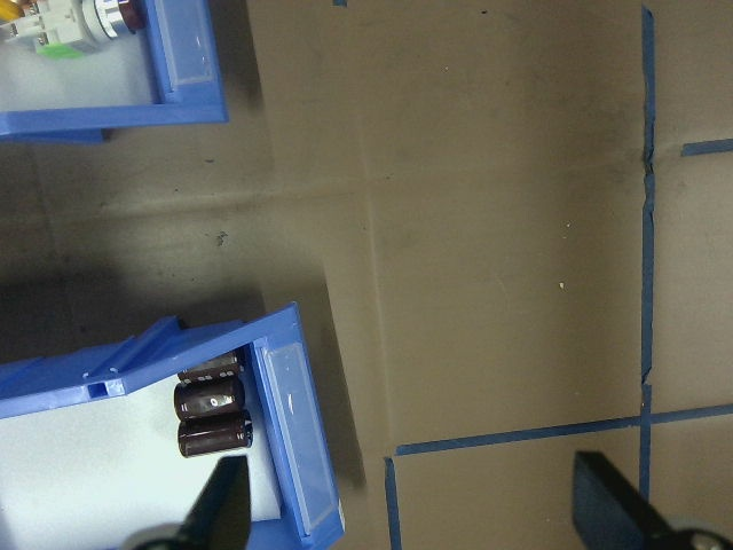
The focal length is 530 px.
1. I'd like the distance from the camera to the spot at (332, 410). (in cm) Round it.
46
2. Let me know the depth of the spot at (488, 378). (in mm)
464
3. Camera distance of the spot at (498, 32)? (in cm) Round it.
40
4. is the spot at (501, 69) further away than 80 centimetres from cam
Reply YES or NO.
NO
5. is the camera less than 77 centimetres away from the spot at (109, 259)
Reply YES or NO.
YES
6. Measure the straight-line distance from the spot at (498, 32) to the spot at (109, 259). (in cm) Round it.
35
